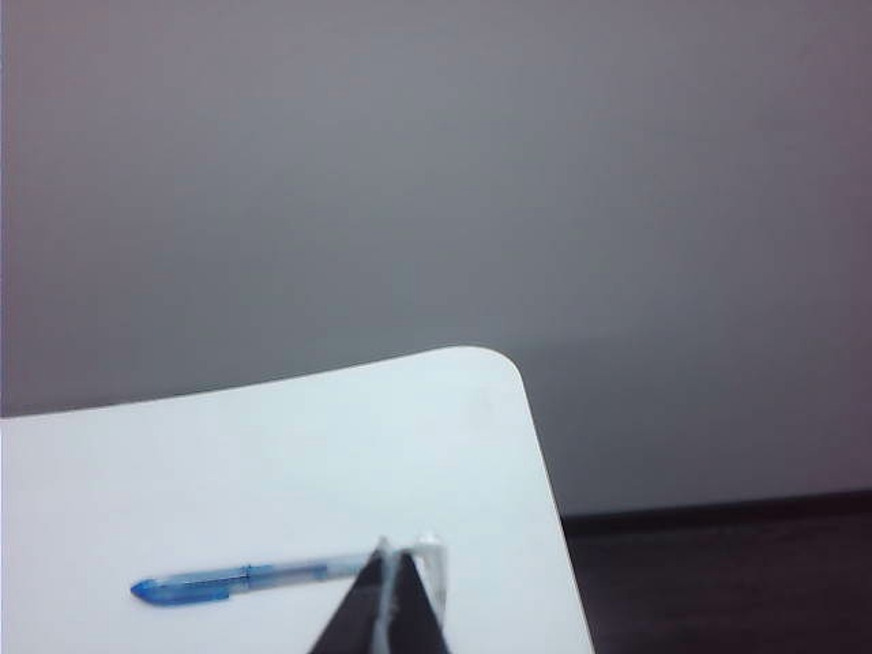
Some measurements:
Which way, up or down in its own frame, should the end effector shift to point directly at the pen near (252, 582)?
down

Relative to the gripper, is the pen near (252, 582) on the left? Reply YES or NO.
YES

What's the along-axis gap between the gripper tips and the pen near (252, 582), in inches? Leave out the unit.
5.8

